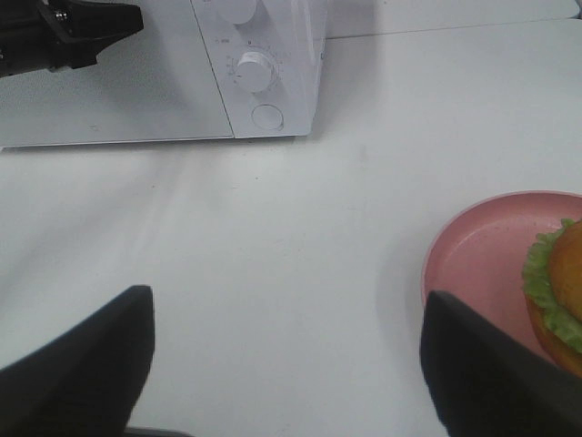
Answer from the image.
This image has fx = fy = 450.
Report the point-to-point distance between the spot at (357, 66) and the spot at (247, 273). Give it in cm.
34.2 cm
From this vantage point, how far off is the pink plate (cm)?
38.4 cm
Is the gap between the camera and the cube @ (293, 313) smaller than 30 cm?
cube not visible
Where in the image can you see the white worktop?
(300, 247)
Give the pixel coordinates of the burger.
(563, 287)
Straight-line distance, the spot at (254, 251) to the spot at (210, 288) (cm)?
5.4 cm
